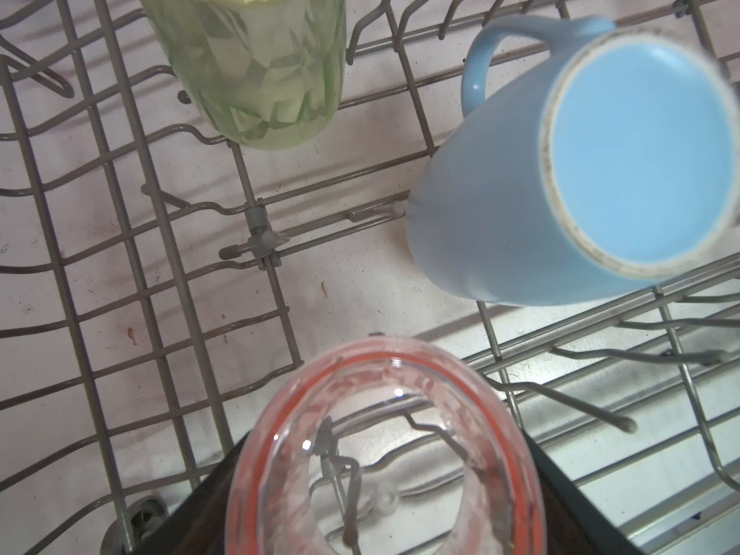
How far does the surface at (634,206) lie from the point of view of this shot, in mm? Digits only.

73

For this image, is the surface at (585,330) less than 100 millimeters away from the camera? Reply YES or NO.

NO

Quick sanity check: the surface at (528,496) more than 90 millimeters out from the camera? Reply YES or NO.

NO

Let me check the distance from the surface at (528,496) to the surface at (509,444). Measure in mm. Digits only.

10

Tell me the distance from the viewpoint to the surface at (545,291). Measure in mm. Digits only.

92

